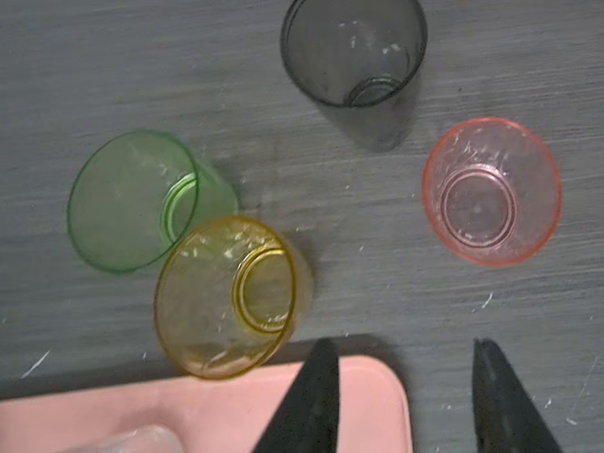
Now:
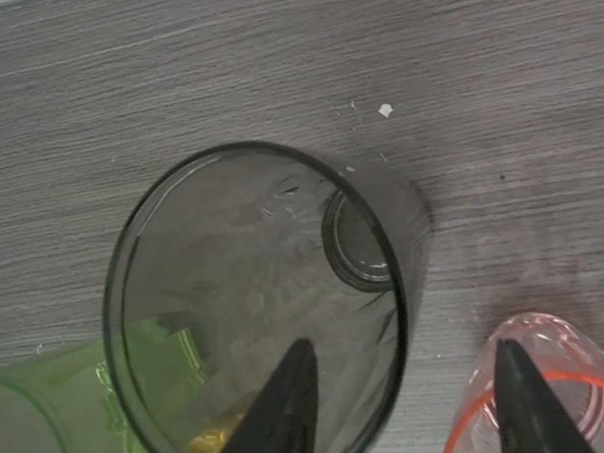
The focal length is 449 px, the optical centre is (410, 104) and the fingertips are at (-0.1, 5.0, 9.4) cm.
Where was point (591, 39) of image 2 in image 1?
[515, 17]
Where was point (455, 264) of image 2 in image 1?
[429, 139]
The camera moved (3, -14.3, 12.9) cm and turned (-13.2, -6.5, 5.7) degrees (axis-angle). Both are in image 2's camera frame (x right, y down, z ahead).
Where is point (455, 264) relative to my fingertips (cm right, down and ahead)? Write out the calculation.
Same point in image 1: (429, 139)
Lens distortion: small
With the camera's turn undone = (429, 139) rotated by (13.2, 6.5, -5.7) degrees = (479, 30)
Shift in y = 30 - 264 = -234 px
Pixels from centre = 30 - 104 = -74 px
Depth = (focal length * move down - pixels from centre * move ahead) / shift = (449 * (-14.3) - (-74) * 12.9) / (-234) = (-6420.7 - (-954.6)) / (-234) = -5466.1 / (-234) = 23.4 cm
Right of the camera ~ 2.4 cm
Down from the camera ~ 7.8 cm
Offset = (right, down, depth) - fingertips = (2.4, 7.8, 23.4) - (-0.1, 5.0, 9.4) = (2.5, 2.8, 14.0) cm
Between the fingers? no
